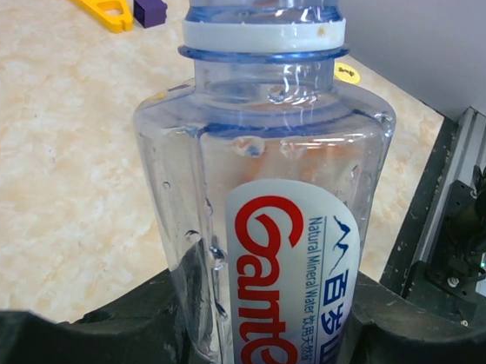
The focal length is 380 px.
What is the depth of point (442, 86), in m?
0.722
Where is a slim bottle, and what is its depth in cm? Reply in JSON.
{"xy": [264, 137], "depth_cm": 5.9}
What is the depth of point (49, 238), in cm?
38.0
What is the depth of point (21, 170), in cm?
40.8
